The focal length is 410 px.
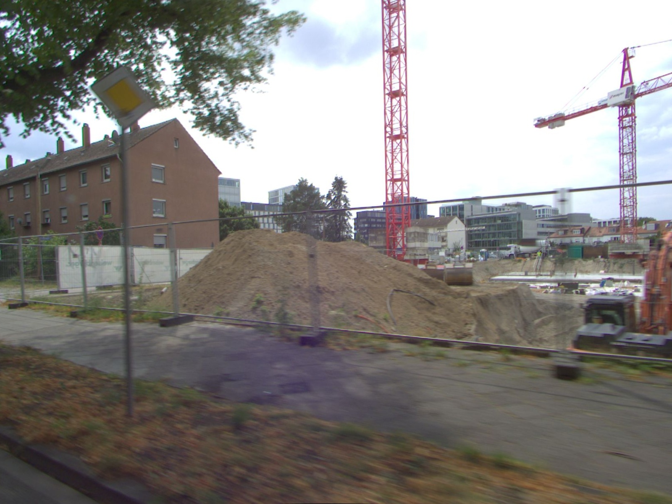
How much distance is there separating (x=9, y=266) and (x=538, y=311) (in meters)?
35.9

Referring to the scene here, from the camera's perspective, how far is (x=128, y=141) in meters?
3.70

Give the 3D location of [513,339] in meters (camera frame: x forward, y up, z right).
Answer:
(18.64, -3.80, 7.97)

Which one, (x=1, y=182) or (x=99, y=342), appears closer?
(x=99, y=342)

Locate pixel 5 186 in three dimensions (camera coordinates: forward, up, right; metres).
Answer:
(42.43, 6.59, -34.55)

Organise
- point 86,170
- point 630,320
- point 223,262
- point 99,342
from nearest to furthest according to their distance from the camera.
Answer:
point 99,342 → point 630,320 → point 223,262 → point 86,170

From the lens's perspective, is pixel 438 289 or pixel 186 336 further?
pixel 438 289

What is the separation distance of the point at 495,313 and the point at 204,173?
2861cm

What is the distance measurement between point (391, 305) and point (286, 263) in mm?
4331

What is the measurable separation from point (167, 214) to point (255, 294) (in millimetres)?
24513

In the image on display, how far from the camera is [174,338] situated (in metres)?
6.94

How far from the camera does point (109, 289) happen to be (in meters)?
18.9

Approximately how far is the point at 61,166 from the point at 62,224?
16.3ft

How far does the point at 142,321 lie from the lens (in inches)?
346

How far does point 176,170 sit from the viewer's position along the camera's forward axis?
35152 millimetres

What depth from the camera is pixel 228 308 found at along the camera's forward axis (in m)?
12.7

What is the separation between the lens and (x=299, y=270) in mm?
15027

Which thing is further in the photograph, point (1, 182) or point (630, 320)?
point (1, 182)

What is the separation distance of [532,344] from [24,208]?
45.9m

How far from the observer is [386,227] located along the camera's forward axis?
4501 centimetres

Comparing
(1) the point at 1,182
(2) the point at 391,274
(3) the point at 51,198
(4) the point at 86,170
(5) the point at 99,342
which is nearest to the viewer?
(5) the point at 99,342

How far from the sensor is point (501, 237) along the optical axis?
5.04 m

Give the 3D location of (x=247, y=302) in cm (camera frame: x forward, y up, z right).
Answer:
(1276, -150, -276)
